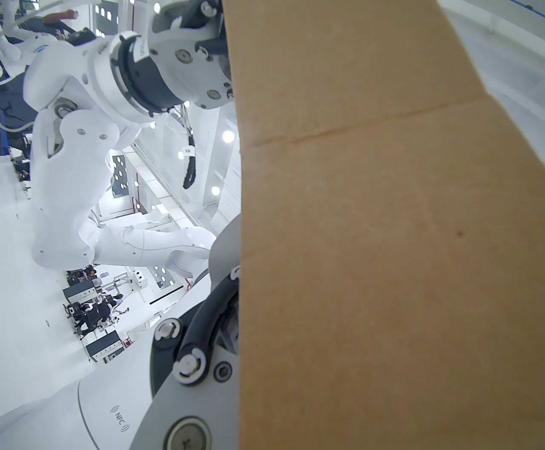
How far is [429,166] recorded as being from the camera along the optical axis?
0.162 ft

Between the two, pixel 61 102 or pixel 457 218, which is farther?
pixel 61 102

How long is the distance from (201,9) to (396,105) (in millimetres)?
139

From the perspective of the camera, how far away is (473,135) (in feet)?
0.155

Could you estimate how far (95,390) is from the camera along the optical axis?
297 millimetres

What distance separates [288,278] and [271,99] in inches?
2.05

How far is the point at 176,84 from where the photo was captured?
153 mm

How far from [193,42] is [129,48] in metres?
0.064

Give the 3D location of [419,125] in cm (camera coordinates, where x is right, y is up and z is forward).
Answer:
(4.0, 2.7, 5.1)

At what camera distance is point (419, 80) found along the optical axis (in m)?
0.052

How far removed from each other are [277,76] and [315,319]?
0.070 meters

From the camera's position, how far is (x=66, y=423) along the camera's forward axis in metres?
0.247

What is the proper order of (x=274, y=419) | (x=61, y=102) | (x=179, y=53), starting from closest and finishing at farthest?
(x=274, y=419) → (x=179, y=53) → (x=61, y=102)

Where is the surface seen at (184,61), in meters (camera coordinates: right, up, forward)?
(-0.057, 0.119, 0.137)

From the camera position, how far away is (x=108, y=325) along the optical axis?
529.2 cm

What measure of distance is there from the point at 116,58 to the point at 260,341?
219 millimetres

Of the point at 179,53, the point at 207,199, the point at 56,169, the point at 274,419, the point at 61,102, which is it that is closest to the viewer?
the point at 274,419

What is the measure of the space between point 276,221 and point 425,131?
4.5cm

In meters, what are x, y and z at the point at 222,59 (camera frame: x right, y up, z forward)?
(-0.030, 0.120, 0.138)

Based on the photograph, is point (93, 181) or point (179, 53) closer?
point (179, 53)

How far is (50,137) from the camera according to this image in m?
0.190

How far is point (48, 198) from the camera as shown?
216mm
